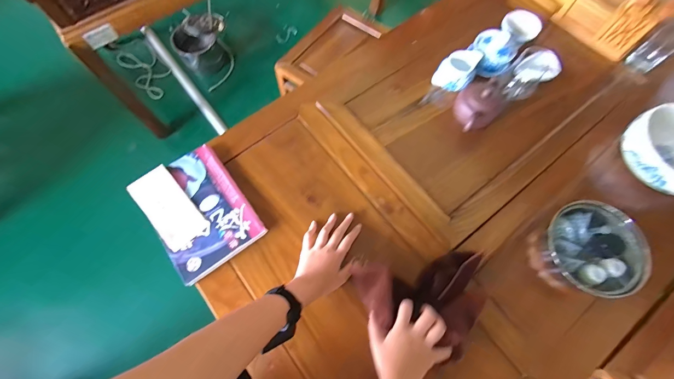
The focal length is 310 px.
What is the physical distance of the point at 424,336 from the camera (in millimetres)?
488

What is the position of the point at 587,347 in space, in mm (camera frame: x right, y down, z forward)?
(424, 268, 523)

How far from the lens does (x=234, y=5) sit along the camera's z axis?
1.647 meters

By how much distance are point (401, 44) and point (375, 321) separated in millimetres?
638

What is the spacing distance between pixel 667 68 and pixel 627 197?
373mm

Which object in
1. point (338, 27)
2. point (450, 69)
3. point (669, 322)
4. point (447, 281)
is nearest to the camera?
point (447, 281)

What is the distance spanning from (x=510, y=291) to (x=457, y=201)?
189 millimetres

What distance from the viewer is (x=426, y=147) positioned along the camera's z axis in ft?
2.200

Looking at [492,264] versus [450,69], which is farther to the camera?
[450,69]

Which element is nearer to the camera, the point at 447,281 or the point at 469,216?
the point at 447,281

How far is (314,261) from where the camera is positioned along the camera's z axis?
560 millimetres

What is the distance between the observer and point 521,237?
2.001ft

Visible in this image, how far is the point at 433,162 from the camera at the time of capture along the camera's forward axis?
65.9cm

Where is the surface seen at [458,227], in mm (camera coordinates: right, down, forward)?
(239, 75, 607)

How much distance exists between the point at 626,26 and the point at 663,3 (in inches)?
2.94

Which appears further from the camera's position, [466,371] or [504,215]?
[504,215]

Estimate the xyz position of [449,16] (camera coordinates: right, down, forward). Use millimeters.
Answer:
(293, -450, 800)

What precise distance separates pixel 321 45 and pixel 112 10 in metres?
0.680

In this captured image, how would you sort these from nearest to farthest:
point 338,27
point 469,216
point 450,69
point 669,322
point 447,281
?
point 447,281, point 469,216, point 450,69, point 669,322, point 338,27

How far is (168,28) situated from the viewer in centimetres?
160.0

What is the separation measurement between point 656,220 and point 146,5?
1504 mm

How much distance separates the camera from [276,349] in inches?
20.54

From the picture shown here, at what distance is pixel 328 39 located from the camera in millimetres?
1200
